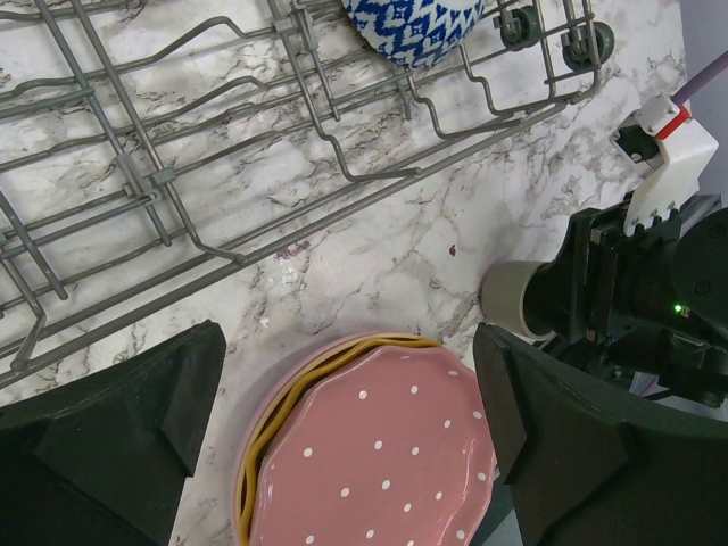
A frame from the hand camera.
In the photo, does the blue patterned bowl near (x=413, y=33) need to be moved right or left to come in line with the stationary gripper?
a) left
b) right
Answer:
a)
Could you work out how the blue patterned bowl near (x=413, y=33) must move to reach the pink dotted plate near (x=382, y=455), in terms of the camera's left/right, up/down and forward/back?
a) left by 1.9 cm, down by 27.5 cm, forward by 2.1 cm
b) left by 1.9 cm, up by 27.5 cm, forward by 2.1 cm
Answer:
a)
